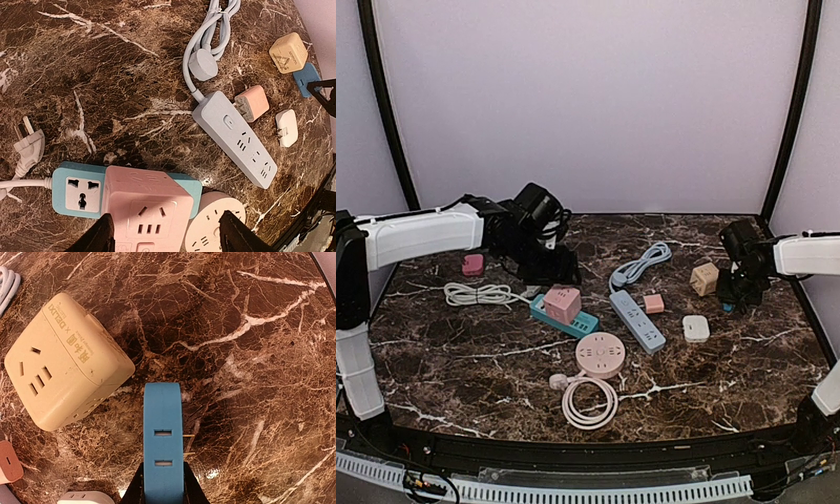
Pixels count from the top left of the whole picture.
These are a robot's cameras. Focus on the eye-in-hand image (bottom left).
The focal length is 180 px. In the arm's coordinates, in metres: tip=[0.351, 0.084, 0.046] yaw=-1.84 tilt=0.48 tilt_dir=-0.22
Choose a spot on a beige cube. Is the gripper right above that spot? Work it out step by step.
Beige cube: pixel (68, 362)
Going straight down, the gripper lands at: (164, 469)
Offset right in the picture ≈ -0.043 m
Offset up in the picture ≈ 0.059 m
Picture right, in the arm's axes = (cos(yaw), sin(yaw)) = (cos(-1.84), sin(-1.84)) = (-0.266, -0.964)
Picture up, in the arm's axes = (-sin(yaw), cos(yaw)) = (0.964, -0.266)
Move = offset right × picture right + offset up × picture up = -0.043 × (-0.266, -0.964) + 0.059 × (0.964, -0.266) = (0.068, 0.026) m
Goal = tip + move = (0.351, 0.084) + (0.068, 0.026) = (0.419, 0.110) m
Length of the move = √(0.068² + 0.026²) = 0.073 m
Lined up (within 0.02 m)? 0.073 ≥ 0.02, so no
